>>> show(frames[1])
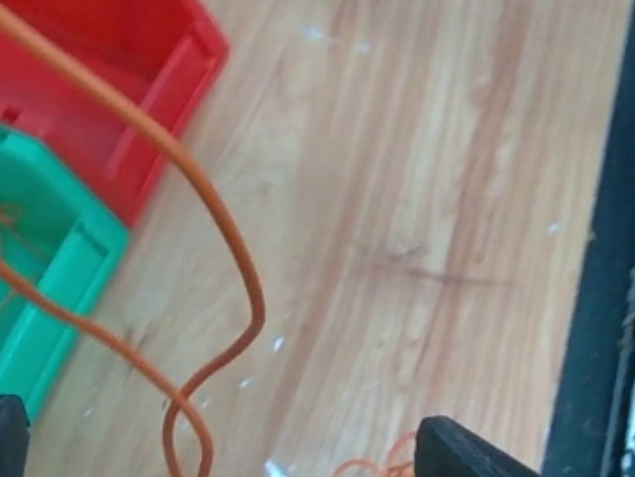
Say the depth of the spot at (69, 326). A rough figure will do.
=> about 343 mm
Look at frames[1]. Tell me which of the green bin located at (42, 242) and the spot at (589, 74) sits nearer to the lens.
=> the green bin located at (42, 242)
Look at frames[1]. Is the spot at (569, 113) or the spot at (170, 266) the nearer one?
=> the spot at (170, 266)
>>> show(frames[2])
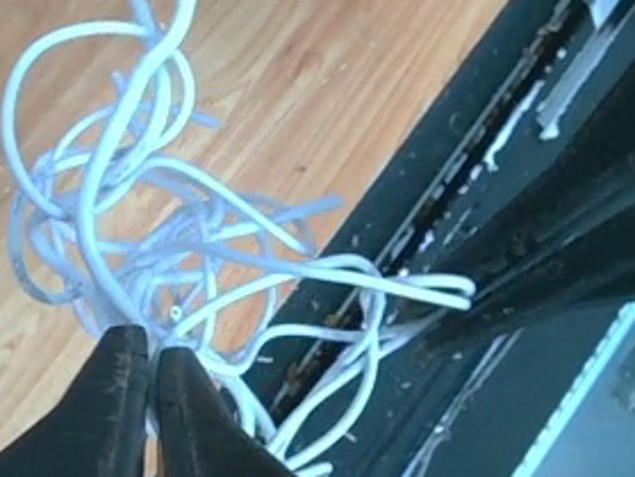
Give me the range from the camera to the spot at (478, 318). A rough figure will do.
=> about 166 mm
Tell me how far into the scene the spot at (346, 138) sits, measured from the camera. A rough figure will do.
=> about 411 mm
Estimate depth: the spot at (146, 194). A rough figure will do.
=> about 364 mm
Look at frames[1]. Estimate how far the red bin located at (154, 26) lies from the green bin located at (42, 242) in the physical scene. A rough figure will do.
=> about 126 mm
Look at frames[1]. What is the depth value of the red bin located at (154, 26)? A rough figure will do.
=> about 420 mm
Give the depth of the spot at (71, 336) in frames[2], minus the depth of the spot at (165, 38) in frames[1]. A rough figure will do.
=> -69 mm
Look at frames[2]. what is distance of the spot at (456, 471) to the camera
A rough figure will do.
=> about 463 mm
